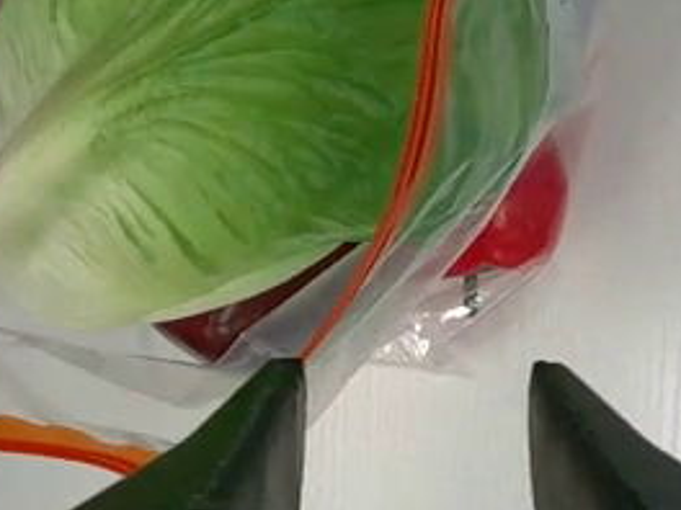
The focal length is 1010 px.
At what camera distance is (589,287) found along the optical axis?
38.7 cm

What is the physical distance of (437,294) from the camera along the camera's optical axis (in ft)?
1.334

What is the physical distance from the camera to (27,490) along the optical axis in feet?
1.605

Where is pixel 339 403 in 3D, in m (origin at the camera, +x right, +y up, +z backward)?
(0.000, -0.063, -0.430)

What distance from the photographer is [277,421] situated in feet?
0.403

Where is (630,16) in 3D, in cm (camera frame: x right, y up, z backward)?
(10.7, 8.8, -36.5)

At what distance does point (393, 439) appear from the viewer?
425mm

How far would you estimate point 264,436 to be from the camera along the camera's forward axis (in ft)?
0.379

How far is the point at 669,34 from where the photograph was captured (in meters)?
0.362

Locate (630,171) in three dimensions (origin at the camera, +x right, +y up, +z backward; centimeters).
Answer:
(11.0, 3.2, -37.5)

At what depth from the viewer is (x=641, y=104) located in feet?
1.211

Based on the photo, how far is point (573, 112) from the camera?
0.377 m

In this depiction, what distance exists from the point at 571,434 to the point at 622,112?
0.924 ft
